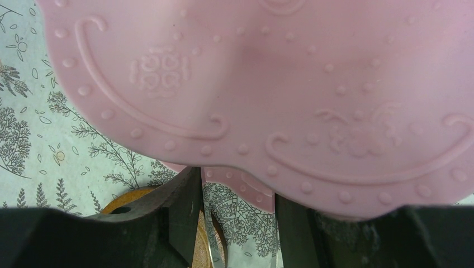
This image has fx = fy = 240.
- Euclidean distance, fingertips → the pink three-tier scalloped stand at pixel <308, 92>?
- About 93 millimetres
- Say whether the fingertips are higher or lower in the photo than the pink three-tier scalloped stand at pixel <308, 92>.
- Lower
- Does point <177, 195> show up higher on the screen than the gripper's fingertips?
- No
